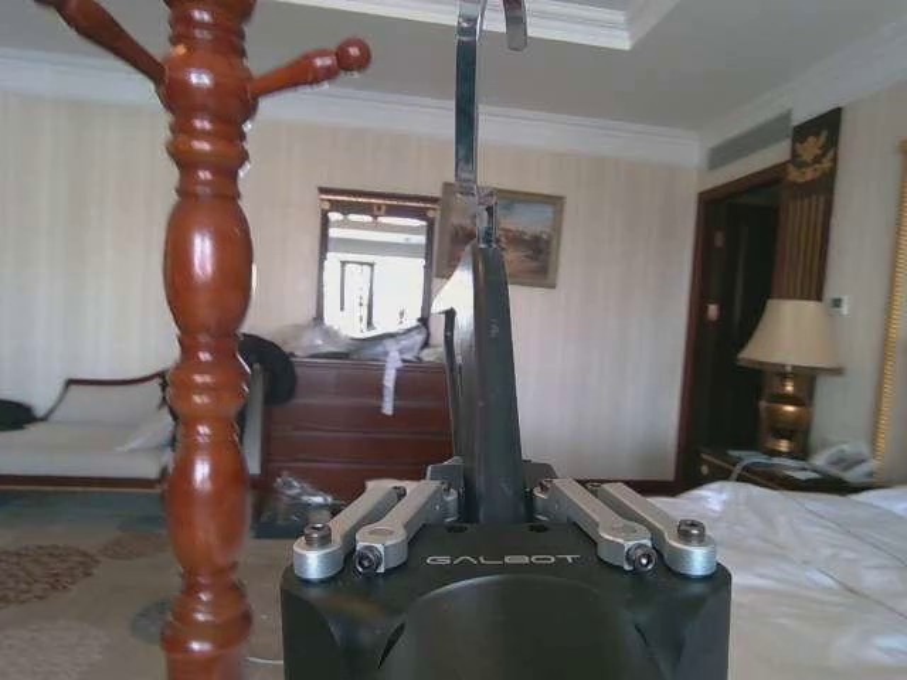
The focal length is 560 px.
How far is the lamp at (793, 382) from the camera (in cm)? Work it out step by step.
Physical size ≈ 63.1 cm
Edge pixels: (775, 299), (804, 432)
Size in pixels = √((804 − 775)² + (432 − 299)²) = 136 px
Depth = focal length × physical size ÷ size in pixels = 560 × 63.1 ÷ 136 = 259.8 cm
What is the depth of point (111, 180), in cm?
332.3
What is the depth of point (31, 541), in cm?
254.6
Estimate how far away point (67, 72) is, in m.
3.25
